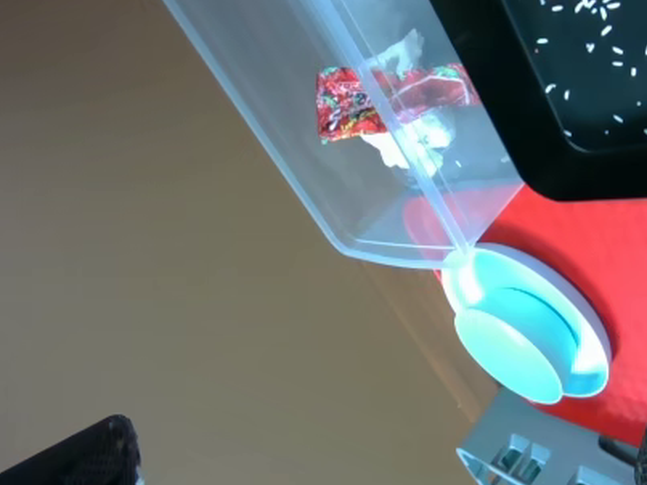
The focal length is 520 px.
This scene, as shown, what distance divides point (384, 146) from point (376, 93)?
132 millimetres

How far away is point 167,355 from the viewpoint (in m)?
0.640

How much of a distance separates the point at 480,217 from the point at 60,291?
0.476 m

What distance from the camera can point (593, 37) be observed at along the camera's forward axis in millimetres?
261

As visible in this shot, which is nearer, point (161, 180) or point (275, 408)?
point (161, 180)

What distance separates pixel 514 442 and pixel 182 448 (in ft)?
1.294

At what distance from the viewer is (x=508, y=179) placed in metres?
0.333

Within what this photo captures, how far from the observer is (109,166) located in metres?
0.612

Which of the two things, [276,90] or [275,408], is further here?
[275,408]

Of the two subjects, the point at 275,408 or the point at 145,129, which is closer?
the point at 145,129

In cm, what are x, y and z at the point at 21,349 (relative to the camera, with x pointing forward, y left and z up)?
(58.3, 31.3, -11.2)

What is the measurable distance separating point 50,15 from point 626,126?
0.578 meters

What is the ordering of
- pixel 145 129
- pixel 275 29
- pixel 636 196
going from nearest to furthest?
pixel 636 196
pixel 275 29
pixel 145 129

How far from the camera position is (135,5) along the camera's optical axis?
2.034 ft

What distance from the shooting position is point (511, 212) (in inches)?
15.98

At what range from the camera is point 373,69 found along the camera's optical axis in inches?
10.71

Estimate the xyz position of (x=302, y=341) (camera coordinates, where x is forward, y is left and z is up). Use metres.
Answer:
(0.710, 0.025, -0.133)

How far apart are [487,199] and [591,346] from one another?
0.184 metres

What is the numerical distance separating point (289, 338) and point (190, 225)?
194 millimetres

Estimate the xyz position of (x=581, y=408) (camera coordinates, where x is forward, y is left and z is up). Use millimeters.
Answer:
(509, -269, -173)

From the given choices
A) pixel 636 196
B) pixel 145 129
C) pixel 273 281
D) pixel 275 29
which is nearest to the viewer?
pixel 636 196

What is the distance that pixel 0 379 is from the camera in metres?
0.577

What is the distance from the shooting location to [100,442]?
8.7 cm
